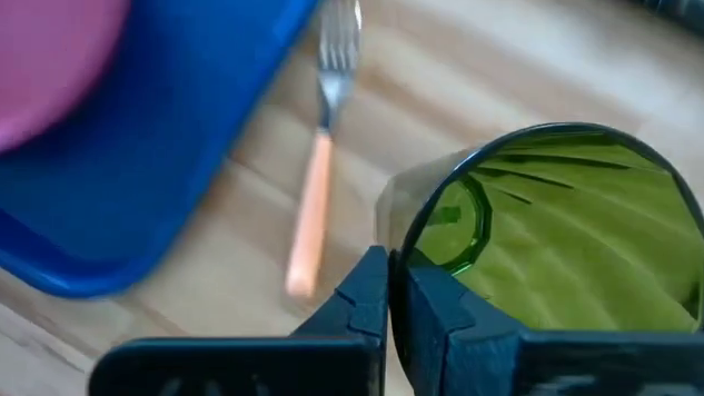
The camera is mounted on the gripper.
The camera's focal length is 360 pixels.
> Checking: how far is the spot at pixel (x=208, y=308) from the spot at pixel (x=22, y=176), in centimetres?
Approx. 16.9 cm.
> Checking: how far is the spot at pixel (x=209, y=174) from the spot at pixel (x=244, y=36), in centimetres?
Approx. 10.4 cm.
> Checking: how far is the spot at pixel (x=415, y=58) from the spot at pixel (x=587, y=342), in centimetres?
Approx. 24.8 cm.
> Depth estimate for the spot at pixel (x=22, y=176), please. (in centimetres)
Approx. 26.8 cm.
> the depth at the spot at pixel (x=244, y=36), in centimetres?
Approx. 26.0 cm.
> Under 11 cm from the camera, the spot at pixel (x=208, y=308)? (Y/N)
N.
